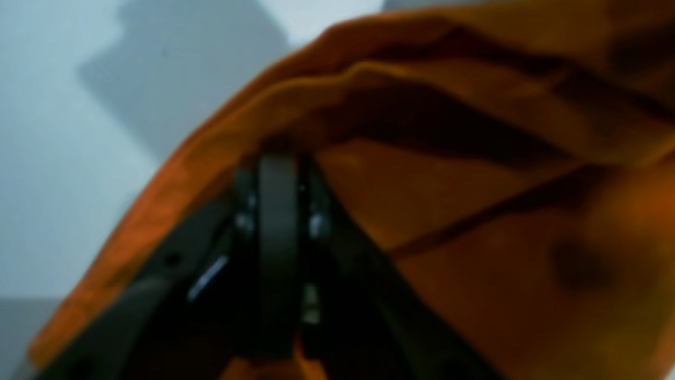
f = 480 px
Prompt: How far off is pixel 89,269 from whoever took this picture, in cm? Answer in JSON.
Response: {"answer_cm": 10.2}

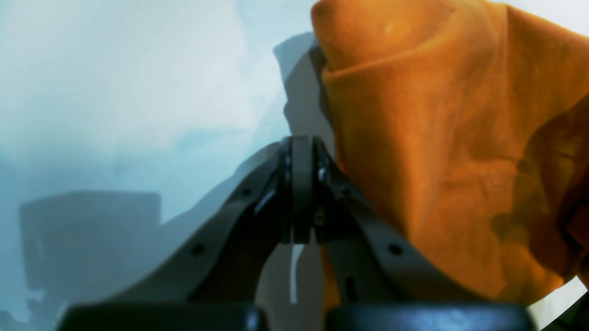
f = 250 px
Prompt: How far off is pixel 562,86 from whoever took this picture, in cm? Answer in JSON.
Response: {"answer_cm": 15.6}

